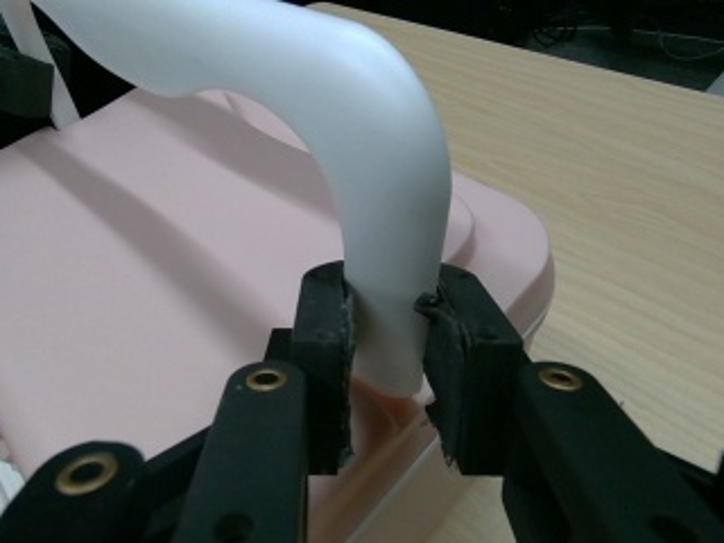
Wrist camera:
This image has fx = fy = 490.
range to point (342, 367): 7.5cm
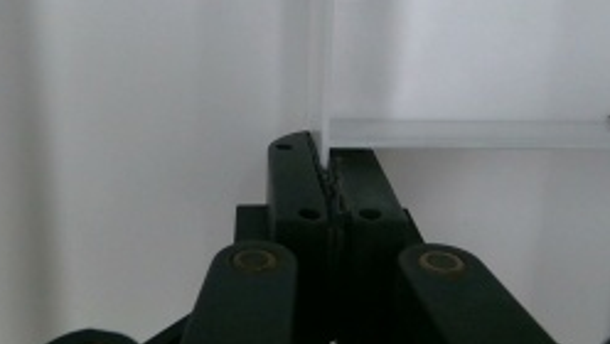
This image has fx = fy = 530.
range to point (384, 229): 8.4cm
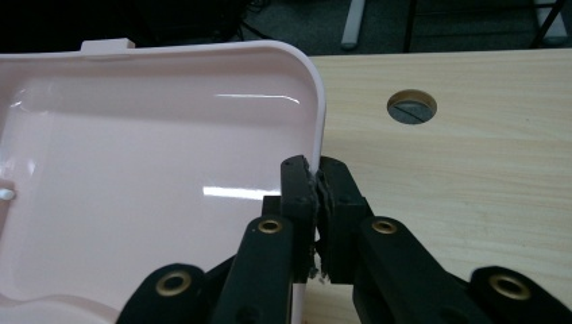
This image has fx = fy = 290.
range to point (283, 134): 17.2cm
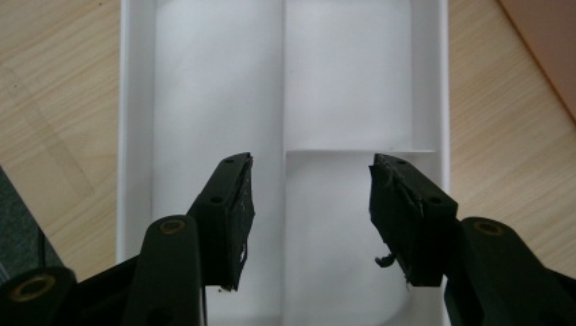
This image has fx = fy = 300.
range to point (347, 226): 16.9cm
